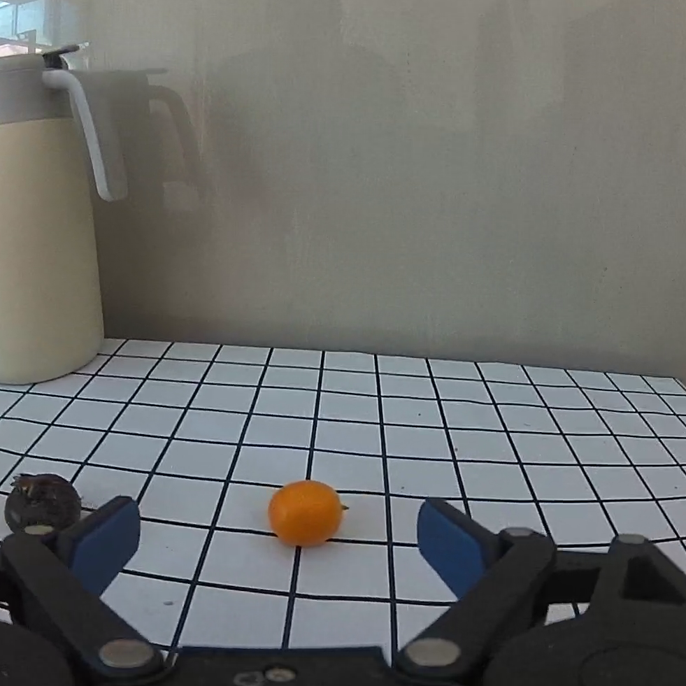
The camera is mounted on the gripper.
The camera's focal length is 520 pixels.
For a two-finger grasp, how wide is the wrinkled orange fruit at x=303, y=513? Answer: 1.4 inches
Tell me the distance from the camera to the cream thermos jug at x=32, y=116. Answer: 12.8 inches
